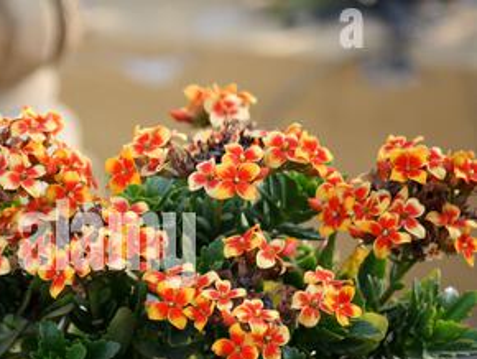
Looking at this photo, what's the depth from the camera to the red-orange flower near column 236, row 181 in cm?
67
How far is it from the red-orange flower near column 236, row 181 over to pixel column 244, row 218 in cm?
3
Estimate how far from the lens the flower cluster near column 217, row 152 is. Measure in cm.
69
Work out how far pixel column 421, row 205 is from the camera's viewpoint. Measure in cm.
67
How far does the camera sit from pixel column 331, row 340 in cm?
67
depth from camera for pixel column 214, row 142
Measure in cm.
69
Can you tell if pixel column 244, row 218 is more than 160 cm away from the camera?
no
